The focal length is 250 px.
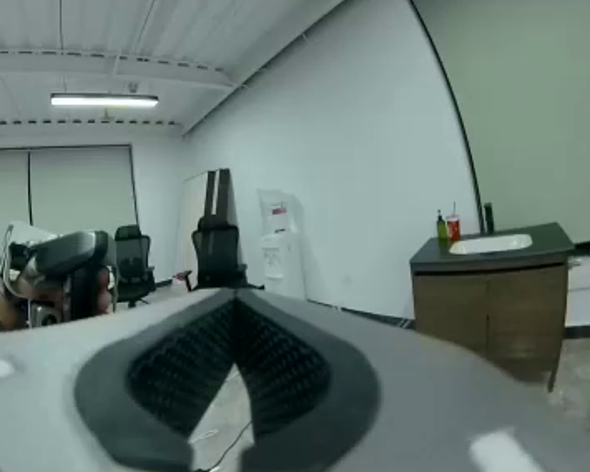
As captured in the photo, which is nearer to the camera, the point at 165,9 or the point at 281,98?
the point at 165,9

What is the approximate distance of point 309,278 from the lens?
2.551 meters

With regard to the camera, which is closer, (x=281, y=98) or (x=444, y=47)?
(x=444, y=47)

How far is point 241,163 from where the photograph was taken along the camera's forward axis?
292.6cm

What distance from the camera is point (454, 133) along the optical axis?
1.413 m

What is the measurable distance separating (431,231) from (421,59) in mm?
1148

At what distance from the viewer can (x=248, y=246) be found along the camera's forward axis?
3.155m

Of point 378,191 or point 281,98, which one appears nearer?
point 378,191

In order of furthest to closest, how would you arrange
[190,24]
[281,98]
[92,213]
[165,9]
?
[92,213]
[281,98]
[190,24]
[165,9]

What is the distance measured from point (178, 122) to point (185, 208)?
1.603 metres

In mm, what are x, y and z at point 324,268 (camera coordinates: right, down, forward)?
(273, 297, 2396)

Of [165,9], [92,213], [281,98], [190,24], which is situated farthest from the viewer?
[92,213]

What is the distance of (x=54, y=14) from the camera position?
0.794 m

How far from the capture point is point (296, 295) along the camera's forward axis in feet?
8.200

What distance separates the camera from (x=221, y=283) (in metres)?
2.332

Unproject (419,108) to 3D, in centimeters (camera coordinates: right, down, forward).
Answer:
(86.5, -78.9, 150.1)

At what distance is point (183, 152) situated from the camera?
12.631 ft

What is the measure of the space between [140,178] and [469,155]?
13.340 feet

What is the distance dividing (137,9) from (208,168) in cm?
247.9

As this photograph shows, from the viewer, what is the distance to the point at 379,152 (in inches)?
70.02

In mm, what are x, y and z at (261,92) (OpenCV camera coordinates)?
(-320, -1547, 2420)

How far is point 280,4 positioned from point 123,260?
3.067m

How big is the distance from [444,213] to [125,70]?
113.47 inches
